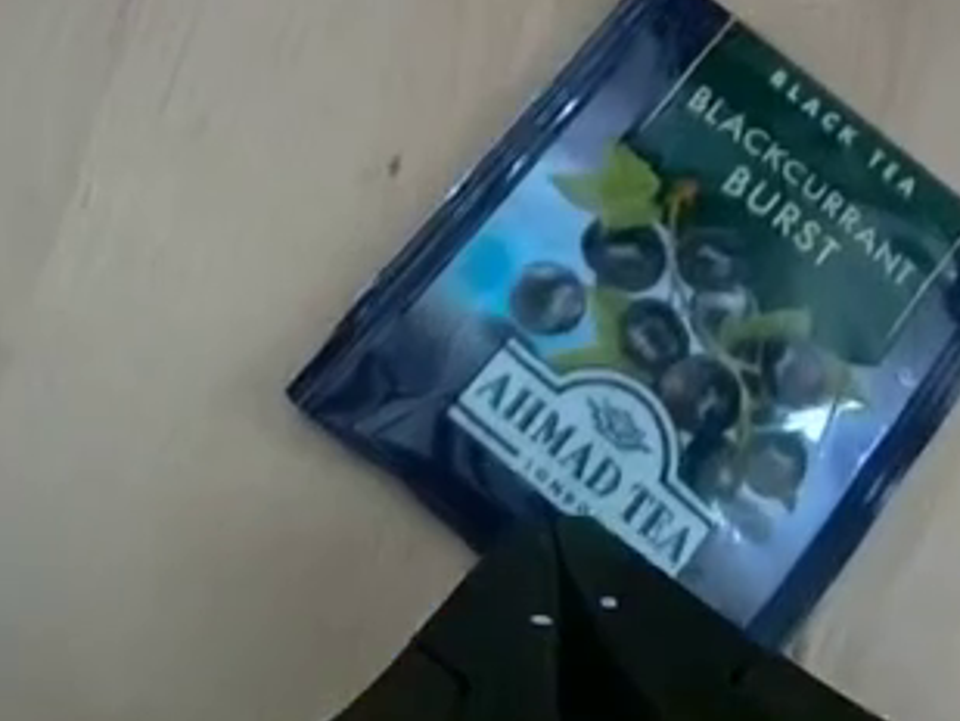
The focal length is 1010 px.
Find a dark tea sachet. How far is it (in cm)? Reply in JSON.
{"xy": [669, 337], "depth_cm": 12.0}
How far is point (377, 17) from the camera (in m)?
0.13
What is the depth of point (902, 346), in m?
0.13
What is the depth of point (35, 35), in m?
0.12
